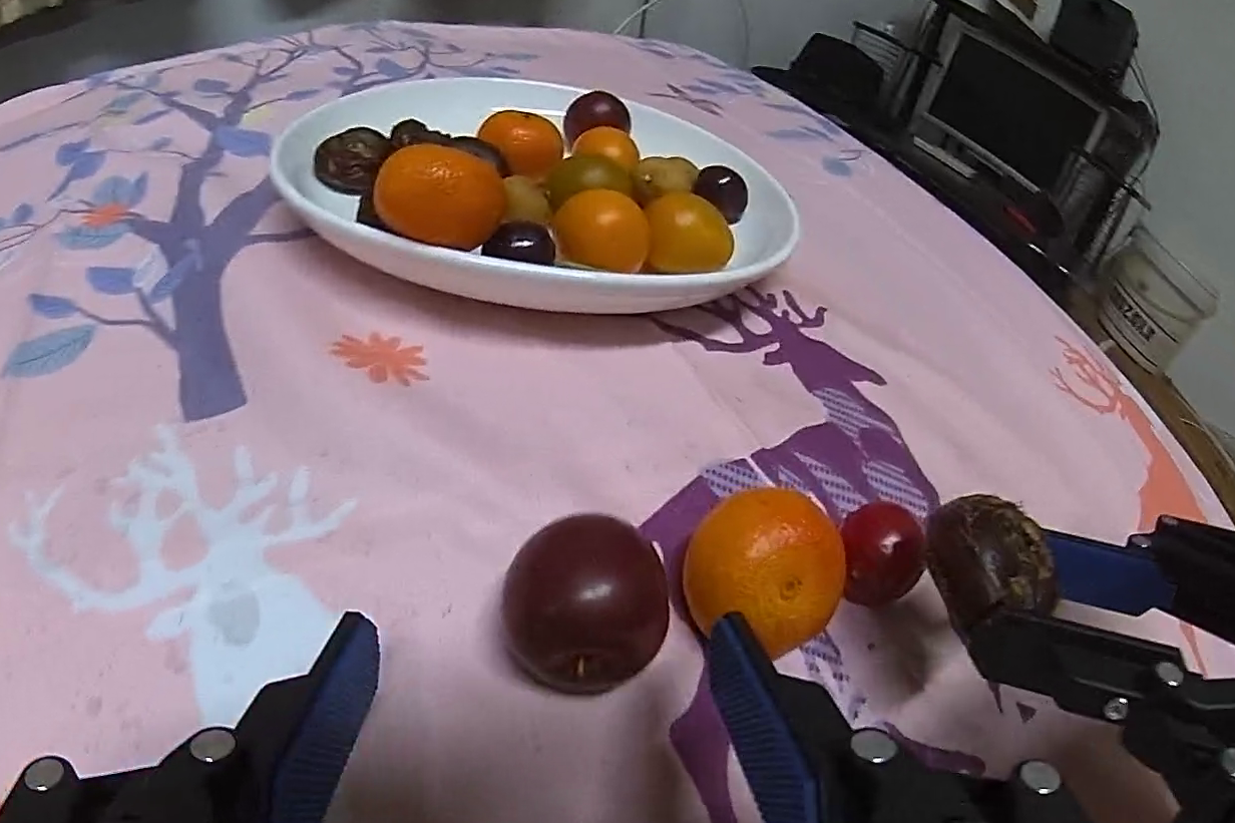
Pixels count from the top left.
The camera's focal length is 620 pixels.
(1) depth from camera for the small red tomato at [882, 553]
Give it in mm. Roughly is fine.
Solution: 155 millimetres.
(2) depth from camera for the white oval dish at [451, 273]
Give it in mm. Roughly is fine.
Solution: 192 millimetres.
(3) depth from camera for the dark red plum at [586, 603]
Give it in mm. Roughly is fine.
Solution: 122 millimetres.
(4) depth from camera for the mangosteen at [992, 558]
Give it in mm. Roughly is fine.
Solution: 112 millimetres.
(5) From this photo, how wide is the dark red plum at [586, 603] in mm? Roughly is fine.
Solution: 37 millimetres.
